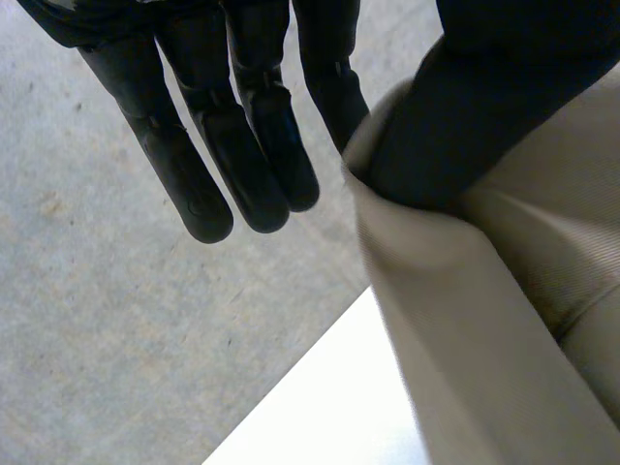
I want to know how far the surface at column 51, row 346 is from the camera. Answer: about 50.0 centimeters
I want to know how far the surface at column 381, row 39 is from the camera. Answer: about 66.9 centimeters
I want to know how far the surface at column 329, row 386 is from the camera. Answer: about 47.1 centimeters
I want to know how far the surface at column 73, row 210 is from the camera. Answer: about 51.3 centimeters
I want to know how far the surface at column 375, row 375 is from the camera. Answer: about 41.8 centimeters
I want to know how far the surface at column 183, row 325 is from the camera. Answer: about 55.2 centimeters
